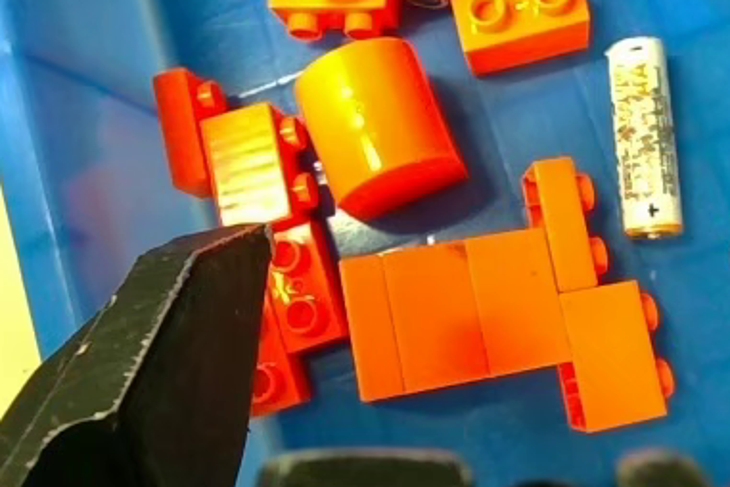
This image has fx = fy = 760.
> If the camera photo were rotated 180 degrees, which side of the battery at column 648, row 173 would the orange brick at column 529, row 18 appear on: right or left?
Right.
> Sweeping your gaze down the frame from its upper edge, which would you notice first, the battery at column 648, row 173 or the orange brick at column 529, row 18?
The orange brick.
> For a person standing opposite the camera and facing it, which side of the orange brick at column 529, row 18 is the battery at column 648, row 173 on from their point of view, right or left?
Left.
